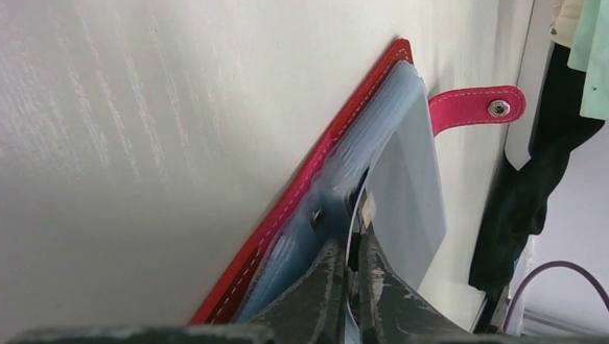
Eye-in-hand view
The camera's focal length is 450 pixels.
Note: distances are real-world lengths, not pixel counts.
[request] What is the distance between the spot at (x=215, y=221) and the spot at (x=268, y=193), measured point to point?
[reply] 1.9 cm.
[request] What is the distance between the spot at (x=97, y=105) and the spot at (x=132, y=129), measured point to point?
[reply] 0.8 cm.
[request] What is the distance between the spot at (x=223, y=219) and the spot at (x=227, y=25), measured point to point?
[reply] 4.5 cm.
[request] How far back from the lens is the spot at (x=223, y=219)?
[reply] 11.3 cm.
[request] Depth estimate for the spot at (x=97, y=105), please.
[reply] 8.3 cm.
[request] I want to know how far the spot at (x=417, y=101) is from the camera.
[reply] 16.2 cm.
